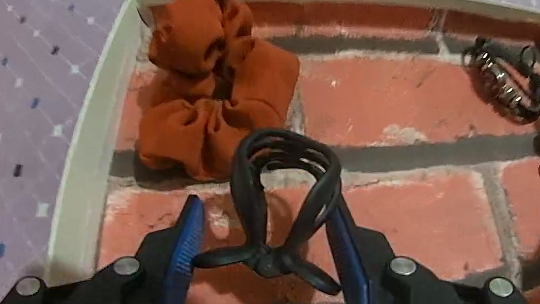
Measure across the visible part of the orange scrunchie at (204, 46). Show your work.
Physical size ~ 6.3 cm
Opposite edges: (158, 67), (291, 99)
Apparent size = sqrt((291 - 158)**2 + (99 - 67)**2) = 137 px
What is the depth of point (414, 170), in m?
0.160
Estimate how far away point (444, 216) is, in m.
0.145
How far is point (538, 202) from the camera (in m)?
0.144
